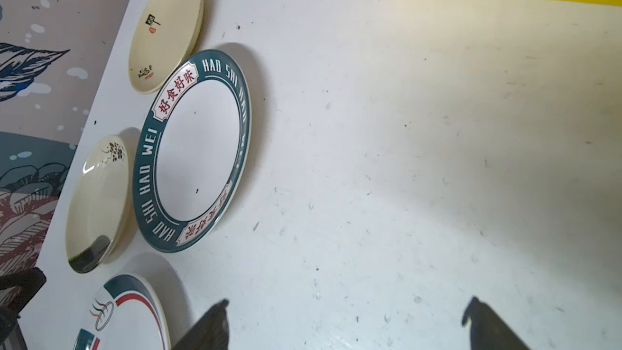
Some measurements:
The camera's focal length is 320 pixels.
Operator: Will the fingertips go beyond the cream plate near (166, 35) if the gripper is pushed forward 20 centimeters? Return a boolean.
Robot: False
Operator: are your jaws right of the cream plate near (166, 35)? Return a boolean.
Robot: True
Operator: Based on this camera view, which vertical direction (down or up) decreases the gripper's distance from the cream plate near (166, 35)?
Robot: Up
